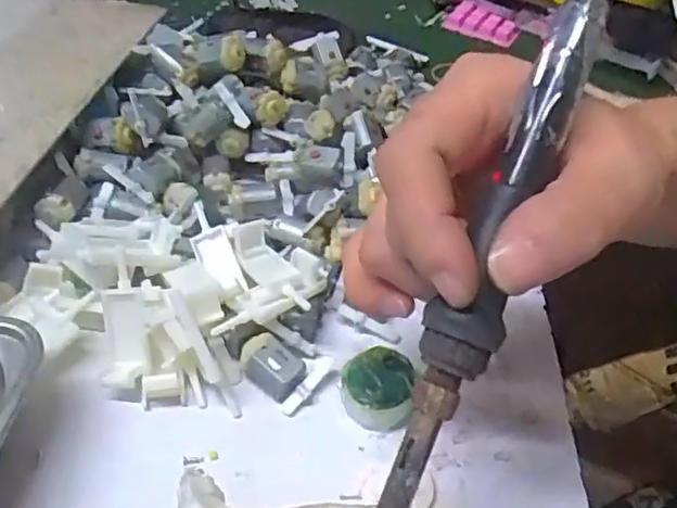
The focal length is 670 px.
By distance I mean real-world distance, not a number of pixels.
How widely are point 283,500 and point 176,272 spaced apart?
0.11 m

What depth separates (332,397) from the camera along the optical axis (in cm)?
29.6

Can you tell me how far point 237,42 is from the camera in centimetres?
38.3

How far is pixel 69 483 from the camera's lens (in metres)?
0.26

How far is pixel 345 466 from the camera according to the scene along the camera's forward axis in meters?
0.28

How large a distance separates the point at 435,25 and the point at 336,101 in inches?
8.19

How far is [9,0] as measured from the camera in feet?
1.39

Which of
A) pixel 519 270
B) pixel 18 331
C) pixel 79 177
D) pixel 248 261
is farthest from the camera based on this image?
pixel 79 177

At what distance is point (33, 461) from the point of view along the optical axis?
0.27 metres

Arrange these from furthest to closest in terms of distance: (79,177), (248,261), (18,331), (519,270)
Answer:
(79,177), (248,261), (18,331), (519,270)

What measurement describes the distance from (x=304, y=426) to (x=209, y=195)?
15.2cm

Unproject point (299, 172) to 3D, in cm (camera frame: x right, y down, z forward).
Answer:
(-2.1, -4.5, 36.7)

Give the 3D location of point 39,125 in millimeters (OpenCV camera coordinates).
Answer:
(-151, -65, 339)

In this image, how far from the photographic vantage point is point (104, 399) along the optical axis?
0.953ft

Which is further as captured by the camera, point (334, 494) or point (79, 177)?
point (79, 177)

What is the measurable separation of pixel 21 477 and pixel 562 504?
21.4cm

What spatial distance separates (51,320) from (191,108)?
15.1 centimetres

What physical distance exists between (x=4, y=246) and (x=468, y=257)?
0.25m

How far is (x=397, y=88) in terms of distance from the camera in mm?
426

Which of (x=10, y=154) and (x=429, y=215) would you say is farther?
(x=10, y=154)

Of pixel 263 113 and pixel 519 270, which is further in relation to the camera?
pixel 263 113

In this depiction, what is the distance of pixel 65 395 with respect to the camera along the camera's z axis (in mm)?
291

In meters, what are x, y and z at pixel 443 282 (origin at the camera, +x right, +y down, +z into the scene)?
(0.027, 0.008, 0.176)
